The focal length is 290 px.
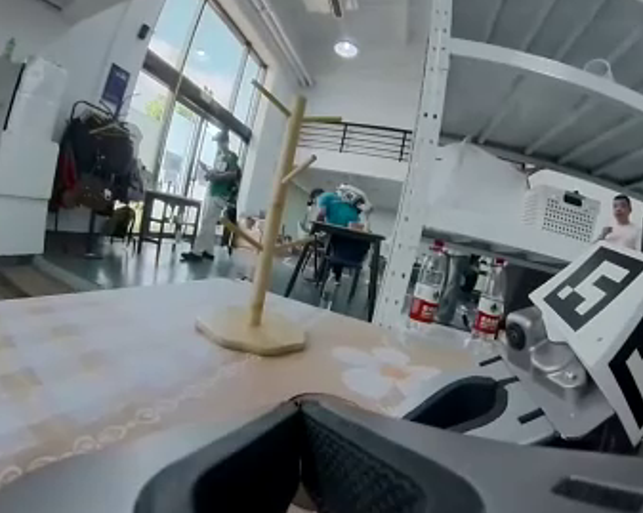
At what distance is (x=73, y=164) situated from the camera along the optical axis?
2.097 meters

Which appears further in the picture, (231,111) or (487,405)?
(231,111)

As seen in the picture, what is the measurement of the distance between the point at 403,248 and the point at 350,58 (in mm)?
7421

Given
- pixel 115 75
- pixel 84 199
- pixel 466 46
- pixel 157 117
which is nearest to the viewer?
pixel 466 46

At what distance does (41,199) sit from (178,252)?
6.078ft

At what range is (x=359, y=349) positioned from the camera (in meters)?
0.426

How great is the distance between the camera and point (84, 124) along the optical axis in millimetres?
2099

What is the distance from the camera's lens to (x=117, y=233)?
293.4 cm

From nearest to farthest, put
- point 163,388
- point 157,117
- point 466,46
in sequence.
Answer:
1. point 163,388
2. point 466,46
3. point 157,117

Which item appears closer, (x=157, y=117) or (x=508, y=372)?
(x=508, y=372)

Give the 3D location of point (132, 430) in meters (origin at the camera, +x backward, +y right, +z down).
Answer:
(-0.154, -0.126, 0.119)

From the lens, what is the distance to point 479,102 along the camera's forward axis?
2.604ft

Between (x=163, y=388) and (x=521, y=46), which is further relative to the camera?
(x=521, y=46)

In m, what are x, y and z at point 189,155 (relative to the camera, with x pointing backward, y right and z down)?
(-4.583, -2.280, -1.793)

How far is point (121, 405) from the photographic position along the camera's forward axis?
172mm

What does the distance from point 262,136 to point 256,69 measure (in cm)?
162.7

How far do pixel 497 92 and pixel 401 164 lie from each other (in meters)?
6.039

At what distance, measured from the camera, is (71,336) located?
231 mm

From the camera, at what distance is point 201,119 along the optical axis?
4621 millimetres

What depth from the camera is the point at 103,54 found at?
2287mm

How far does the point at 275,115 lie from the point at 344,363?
7119 mm

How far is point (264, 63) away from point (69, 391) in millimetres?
7464

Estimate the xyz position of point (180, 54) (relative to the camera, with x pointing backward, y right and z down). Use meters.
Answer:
(-3.677, -2.157, -3.221)
